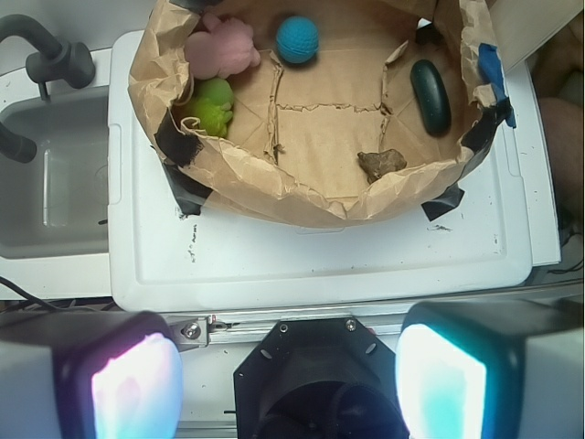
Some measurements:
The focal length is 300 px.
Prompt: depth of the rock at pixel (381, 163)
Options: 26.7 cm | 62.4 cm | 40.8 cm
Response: 26.7 cm

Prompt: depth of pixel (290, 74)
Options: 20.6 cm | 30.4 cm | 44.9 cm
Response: 30.4 cm

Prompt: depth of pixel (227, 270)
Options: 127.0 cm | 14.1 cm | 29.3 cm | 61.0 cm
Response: 29.3 cm

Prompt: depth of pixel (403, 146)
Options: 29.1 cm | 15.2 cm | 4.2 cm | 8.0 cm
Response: 29.1 cm

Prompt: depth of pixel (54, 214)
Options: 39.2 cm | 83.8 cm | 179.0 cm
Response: 39.2 cm

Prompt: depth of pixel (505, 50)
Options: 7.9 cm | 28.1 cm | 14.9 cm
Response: 28.1 cm

